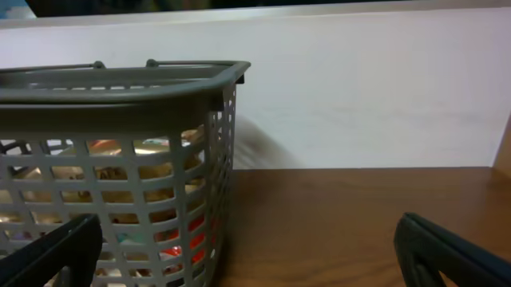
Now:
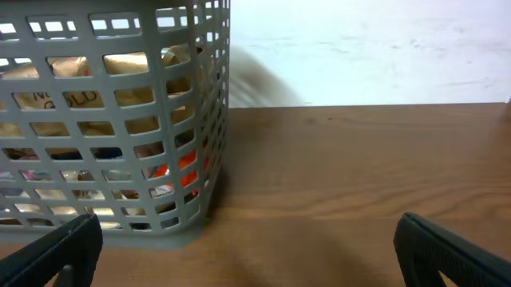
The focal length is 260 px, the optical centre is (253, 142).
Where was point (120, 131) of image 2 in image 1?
[144, 221]
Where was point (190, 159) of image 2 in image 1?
[200, 239]
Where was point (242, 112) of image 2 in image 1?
[244, 174]
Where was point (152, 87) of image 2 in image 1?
[173, 186]
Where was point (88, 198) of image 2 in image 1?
[105, 274]
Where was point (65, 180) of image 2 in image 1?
hidden
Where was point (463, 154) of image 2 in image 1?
[453, 221]
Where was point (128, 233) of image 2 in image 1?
out of view
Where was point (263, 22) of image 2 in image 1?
[264, 95]
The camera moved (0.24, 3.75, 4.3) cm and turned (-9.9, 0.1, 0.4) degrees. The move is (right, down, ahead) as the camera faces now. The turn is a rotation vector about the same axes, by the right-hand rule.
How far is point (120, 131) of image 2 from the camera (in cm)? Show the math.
In image 1: (144, 221)
Lens distortion: small
With the camera's turn undone = (144, 221) rotated by (9.9, -0.1, -0.4) degrees = (148, 175)
Parallax in y = 175 - 131 = 44 px
Pixels from centre = 175 - 142 = 33 px
Depth = (focal length * move down - pixels from centre * move ahead) / parallax = (260 * 3.75 - 33 * 4.3) / 44 = (975 - 141.9) / 44 = 833.1 / 44 = 18.9 cm
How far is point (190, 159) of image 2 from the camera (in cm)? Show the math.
In image 1: (200, 239)
Lens distortion: small
With the camera's turn undone = (200, 239) rotated by (9.9, -0.1, -0.4) degrees = (203, 191)
Parallax in y = 191 - 159 = 32 px
Pixels from centre = 191 - 142 = 49 px
Depth = (focal length * move down - pixels from centre * move ahead) / parallax = (260 * 3.75 - 49 * 4.3) / 32 = (975 - 210.7) / 32 = 764.3 / 32 = 23.9 cm
